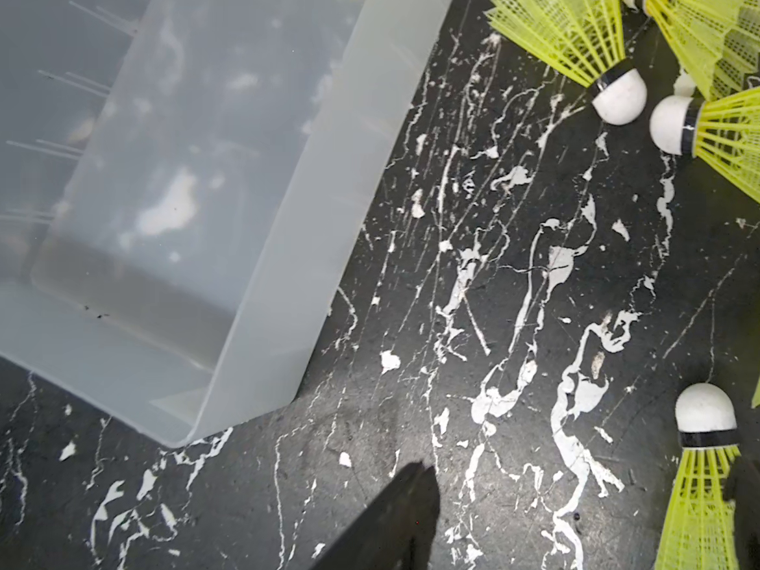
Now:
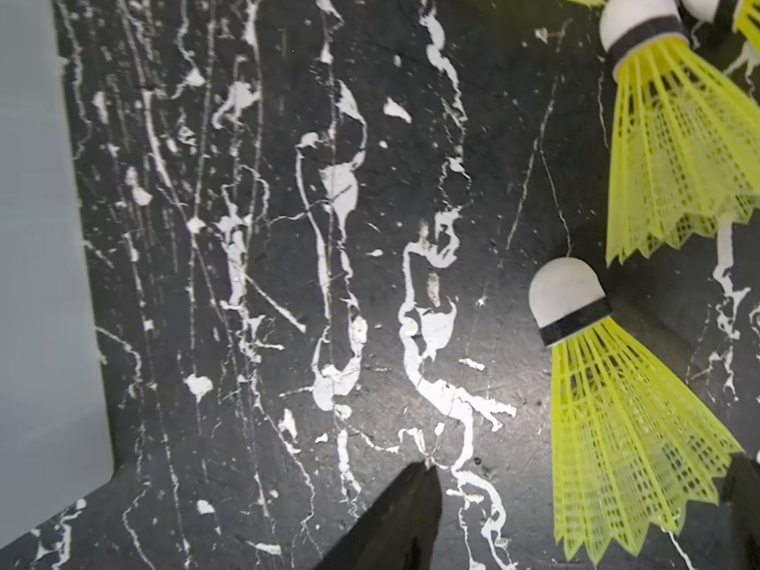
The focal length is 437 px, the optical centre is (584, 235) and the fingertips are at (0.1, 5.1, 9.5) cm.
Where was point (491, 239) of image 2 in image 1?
[654, 346]
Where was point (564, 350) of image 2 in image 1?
[693, 456]
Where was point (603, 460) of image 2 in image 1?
[700, 556]
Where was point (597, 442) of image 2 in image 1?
[700, 539]
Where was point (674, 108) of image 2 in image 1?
out of view
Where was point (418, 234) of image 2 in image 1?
[602, 319]
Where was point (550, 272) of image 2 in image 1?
[704, 393]
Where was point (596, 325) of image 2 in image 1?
[725, 448]
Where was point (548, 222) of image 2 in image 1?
[700, 351]
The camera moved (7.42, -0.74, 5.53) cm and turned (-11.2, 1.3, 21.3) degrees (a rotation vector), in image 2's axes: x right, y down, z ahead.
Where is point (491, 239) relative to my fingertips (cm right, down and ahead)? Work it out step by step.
In image 1: (654, 346)
Lens distortion: small
Without the rotation = (654, 346) rotated by (11.2, -1.3, -21.3) degrees = (662, 230)
Disparity in x = 662 - 491 = 171 px
Pixels from centre = 662 - 584 = 78 px
Depth = (focal length * move right - pixels from centre * move ahead) / disparity = (437 * 7.42 - 78 * 5.53) / 171 = (3242.54 - 431.34) / 171 = 2811.2 / 171 = 16.4 cm
Right of the camera = (x - centre x) * depth / focal length = (491 - 584) * 16.4 / 437 = -3.5 cm
Down from the camera = (y - centre y) * depth / focal length = (239 - 235) * 16.4 / 437 = 0.2 cm
From the fingertips = (right, down, depth) - fingertips = (-3.5, 0.2, 16.4) - (0.1, 5.1, 9.5) = (-3.6, -4.9, 6.9) cm
Would the fingertips close on that exact spot? no
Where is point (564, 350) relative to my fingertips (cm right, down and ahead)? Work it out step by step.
In image 1: (693, 456)
Lens distortion: small
Without the rotation = (693, 456) rotated by (11.2, -1.3, -21.3) degrees = (729, 310)
Disparity in x = 729 - 564 = 165 px
Pixels from centre = 729 - 584 = 145 px
Depth = (focal length * move right - pixels from centre * move ahead) / disparity = (437 * 7.42 - 145 * 5.53) / 165 = (3242.54 - 801.85) / 165 = 2440.69 / 165 = 14.8 cm
Right of the camera: about -0.7 cm
Down from the camera: about 3.7 cm
From the fingertips = (right, down, depth) - fingertips = (-0.7, 3.7, 14.8) - (0.1, 5.1, 9.5) = (-0.8, -1.4, 5.3) cm
Would the fingertips close on that exact spot? no
